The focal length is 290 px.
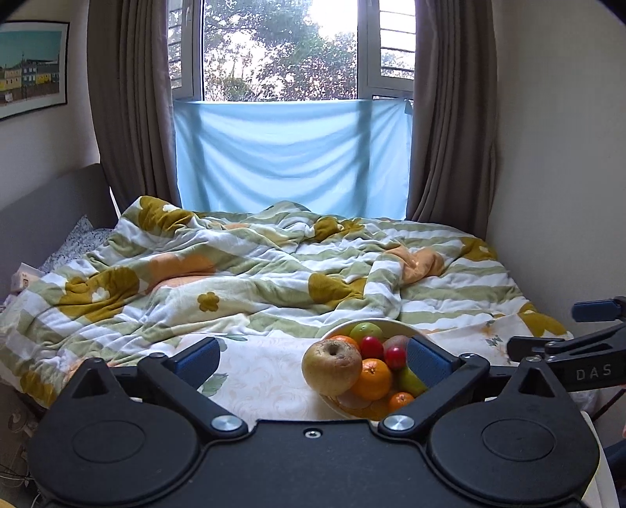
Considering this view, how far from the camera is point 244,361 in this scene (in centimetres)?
42.2

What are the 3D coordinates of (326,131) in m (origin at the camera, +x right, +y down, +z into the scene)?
(0.069, -0.728, 1.372)

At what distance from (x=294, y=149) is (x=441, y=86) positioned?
0.815 meters

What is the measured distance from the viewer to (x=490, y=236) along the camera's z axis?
1.281m

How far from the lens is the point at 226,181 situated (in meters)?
1.507

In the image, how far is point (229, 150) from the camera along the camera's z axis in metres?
1.425

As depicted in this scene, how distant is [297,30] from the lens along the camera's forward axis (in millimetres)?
1113

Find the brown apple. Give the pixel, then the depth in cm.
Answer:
(331,367), 30.5 cm

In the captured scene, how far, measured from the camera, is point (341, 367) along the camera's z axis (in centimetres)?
30.5

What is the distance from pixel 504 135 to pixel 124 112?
1.852 metres

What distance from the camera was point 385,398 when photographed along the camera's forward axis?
1.153 ft

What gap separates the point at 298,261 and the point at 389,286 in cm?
30.6

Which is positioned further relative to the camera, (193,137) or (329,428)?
(193,137)

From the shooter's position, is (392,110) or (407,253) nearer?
(407,253)

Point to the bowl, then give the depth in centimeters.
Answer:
(391,323), 45.0 centimeters

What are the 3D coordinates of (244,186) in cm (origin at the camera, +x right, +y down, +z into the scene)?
(-37.6, -47.4, 152.1)

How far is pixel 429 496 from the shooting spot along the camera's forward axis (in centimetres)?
3.9

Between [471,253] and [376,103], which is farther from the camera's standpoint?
[376,103]

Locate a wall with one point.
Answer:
[556, 195]

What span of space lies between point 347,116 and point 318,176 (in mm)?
357

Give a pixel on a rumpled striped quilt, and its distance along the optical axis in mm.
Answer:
(274,281), 853 mm

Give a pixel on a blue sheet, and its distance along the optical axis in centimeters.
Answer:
(290, 156), 144.3 centimeters
